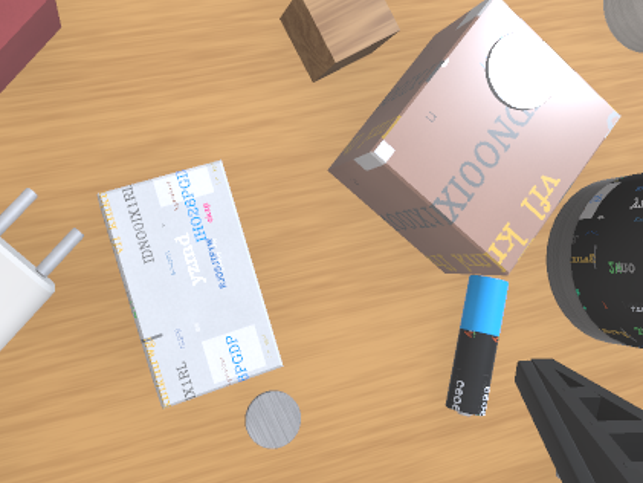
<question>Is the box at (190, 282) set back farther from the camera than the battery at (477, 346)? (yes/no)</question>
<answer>no</answer>
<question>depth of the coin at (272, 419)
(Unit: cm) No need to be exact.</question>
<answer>24cm.</answer>
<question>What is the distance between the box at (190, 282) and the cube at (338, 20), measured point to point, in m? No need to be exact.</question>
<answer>0.10m</answer>
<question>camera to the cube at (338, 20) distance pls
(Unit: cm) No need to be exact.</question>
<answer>About 23cm from the camera.</answer>
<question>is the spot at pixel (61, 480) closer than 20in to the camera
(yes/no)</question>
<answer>yes</answer>
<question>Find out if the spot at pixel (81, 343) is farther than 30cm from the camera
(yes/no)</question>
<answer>no</answer>
